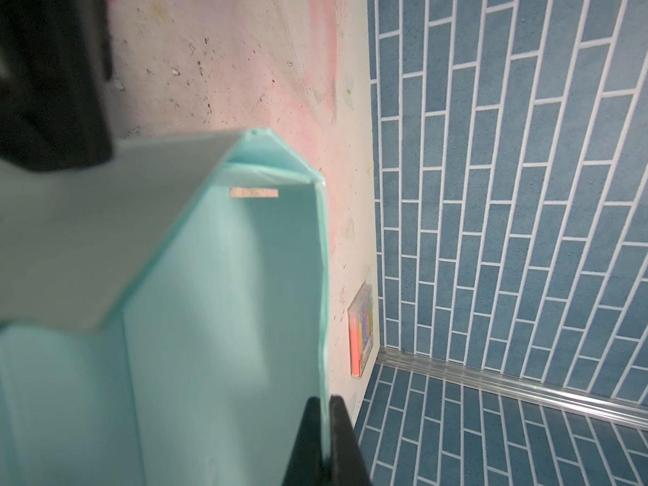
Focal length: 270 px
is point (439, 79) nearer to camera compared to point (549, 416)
yes

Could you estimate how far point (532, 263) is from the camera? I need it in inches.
21.7 in

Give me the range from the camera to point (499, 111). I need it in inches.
18.7 in

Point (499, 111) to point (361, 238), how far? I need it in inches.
12.1 in

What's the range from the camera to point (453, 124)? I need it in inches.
20.1 in

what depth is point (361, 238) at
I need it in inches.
20.5 in

